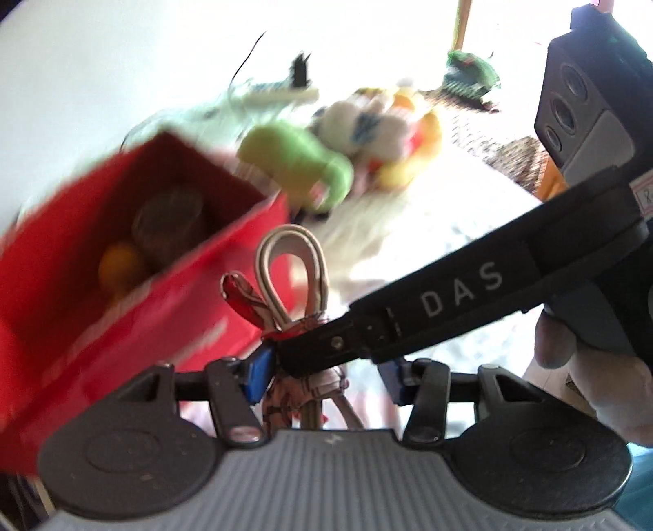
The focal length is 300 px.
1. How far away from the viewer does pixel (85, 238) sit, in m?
It's 0.256 m away.
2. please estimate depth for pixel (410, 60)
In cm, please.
100.6 cm, roughly.
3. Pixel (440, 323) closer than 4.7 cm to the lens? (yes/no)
No.
